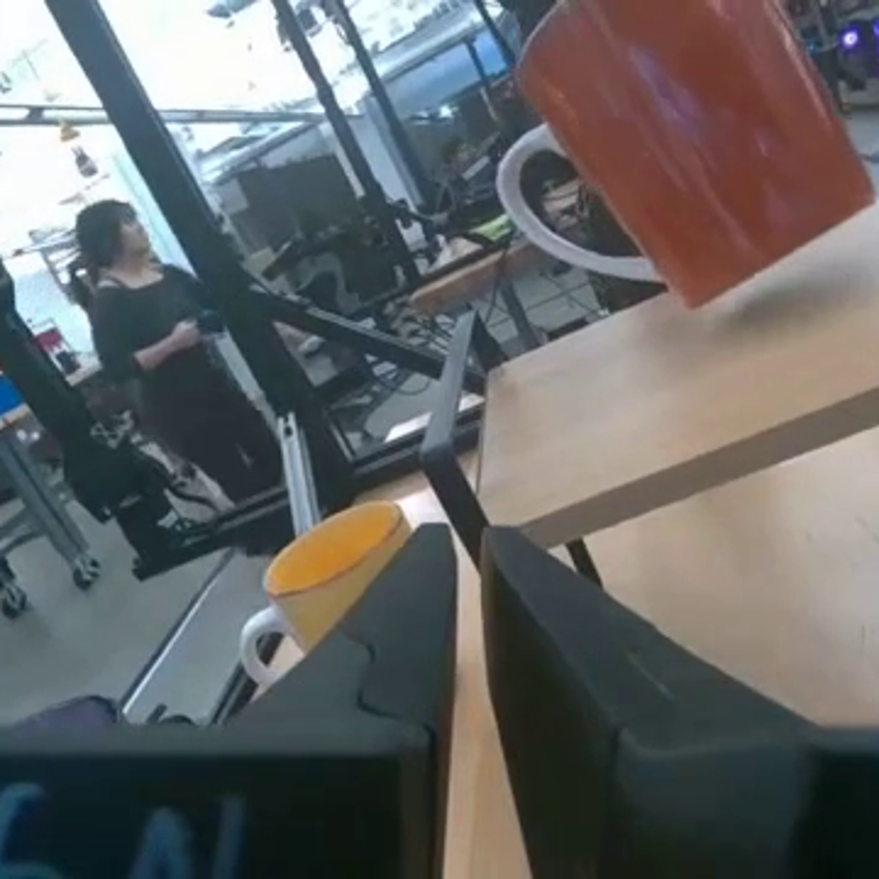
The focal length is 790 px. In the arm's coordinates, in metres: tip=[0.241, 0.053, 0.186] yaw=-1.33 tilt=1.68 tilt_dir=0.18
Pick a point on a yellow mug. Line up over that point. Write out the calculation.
Yellow mug: at (313, 560)
Spot straight below the gripper: below the picture
Error right in the picture ≈ -0.115 m
Error up in the picture ≈ 0.328 m
Picture right, in the arm's axes = (cos(yaw), sin(yaw)) = (cos(-1.33), sin(-1.33)) = (0.238, -0.971)
Picture up, in the arm's axes = (-sin(yaw), cos(yaw)) = (0.971, 0.238)
Move = error right * picture right + error up * picture up = -0.115 * (0.238, -0.971) + 0.328 * (0.971, 0.238) = (0.291, 0.190) m
Target = tip + move = (0.241, 0.053) + (0.291, 0.190) = (0.532, 0.243) m
Length of the move = sqrt(0.291^2 + 0.190^2) = 0.348 m
Lined up before moving (within 0.02 m)? 0.348 >= 0.02, so no
